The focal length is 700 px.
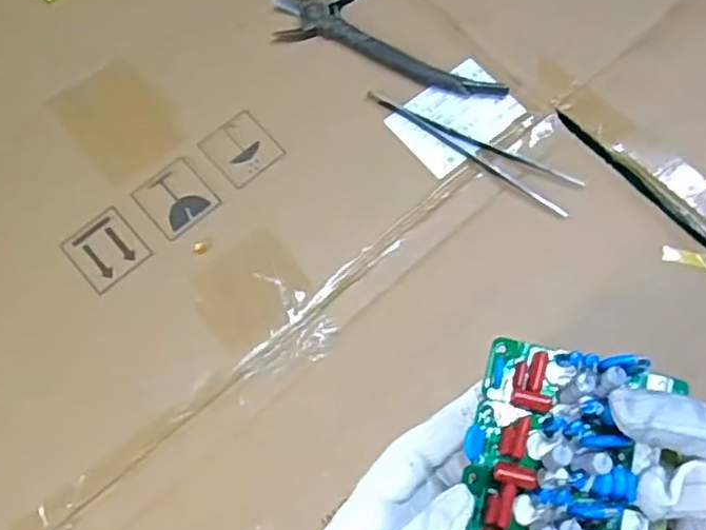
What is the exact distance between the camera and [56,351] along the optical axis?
14.90 inches

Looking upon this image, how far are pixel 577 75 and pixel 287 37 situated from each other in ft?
0.583

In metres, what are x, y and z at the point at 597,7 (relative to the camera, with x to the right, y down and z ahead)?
(0.153, -0.160, 0.429)

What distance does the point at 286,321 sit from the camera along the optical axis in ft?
1.228

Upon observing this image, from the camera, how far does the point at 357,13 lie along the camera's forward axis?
0.435m

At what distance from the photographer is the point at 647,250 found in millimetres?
374

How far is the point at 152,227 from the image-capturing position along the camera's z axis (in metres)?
0.396

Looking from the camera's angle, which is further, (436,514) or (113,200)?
(113,200)

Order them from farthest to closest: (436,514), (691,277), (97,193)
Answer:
(97,193) > (691,277) > (436,514)

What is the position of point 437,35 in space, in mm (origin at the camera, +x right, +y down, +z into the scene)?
(53, -142, 432)

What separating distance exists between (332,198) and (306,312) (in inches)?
2.68

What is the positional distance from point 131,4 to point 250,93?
0.350 ft

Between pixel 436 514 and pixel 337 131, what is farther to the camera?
pixel 337 131

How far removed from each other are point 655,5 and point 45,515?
447 mm

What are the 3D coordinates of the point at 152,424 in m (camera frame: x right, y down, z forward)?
(-0.101, 0.081, 0.363)

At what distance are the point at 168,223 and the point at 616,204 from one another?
0.249 metres

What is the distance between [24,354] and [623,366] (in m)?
0.299

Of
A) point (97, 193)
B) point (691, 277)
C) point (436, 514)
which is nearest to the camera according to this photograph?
point (436, 514)

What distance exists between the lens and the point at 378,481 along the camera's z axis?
0.941 feet

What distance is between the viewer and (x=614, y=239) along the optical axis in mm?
377

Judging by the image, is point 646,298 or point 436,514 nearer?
point 436,514

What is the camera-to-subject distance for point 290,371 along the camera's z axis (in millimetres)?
367

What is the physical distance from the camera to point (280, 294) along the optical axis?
1.243ft
